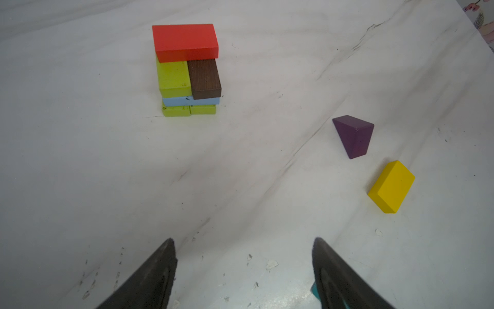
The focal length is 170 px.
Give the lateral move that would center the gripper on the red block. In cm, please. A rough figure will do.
6 centimetres to the left.

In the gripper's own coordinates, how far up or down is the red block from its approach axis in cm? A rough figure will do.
10 centimetres up.

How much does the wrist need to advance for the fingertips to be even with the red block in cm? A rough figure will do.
13 centimetres.

